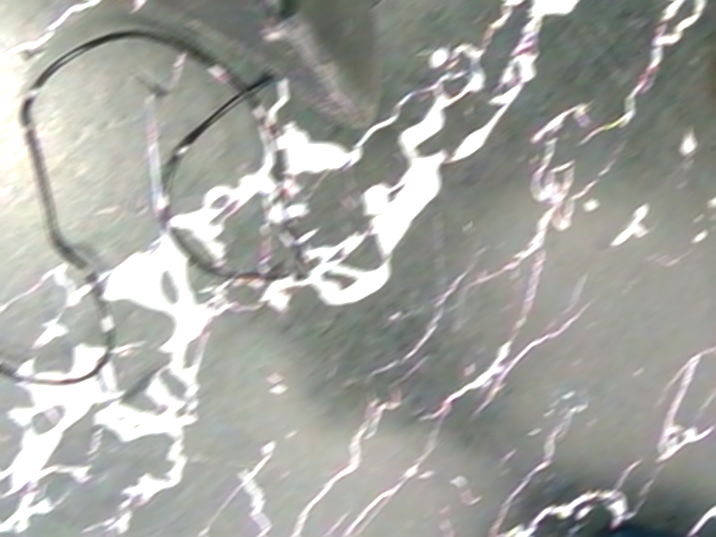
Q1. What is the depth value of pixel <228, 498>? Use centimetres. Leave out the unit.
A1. 25.7

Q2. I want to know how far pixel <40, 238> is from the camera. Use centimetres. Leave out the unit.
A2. 22.0

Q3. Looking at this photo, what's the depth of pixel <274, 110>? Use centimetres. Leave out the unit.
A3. 22.9

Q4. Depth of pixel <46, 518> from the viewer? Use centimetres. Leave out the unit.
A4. 24.1

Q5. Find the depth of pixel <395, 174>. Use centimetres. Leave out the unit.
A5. 24.6

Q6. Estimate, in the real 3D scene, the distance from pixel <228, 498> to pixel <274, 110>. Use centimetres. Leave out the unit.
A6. 11.0

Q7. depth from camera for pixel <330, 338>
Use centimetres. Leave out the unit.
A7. 25.3

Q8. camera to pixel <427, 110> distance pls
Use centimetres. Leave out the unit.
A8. 24.3

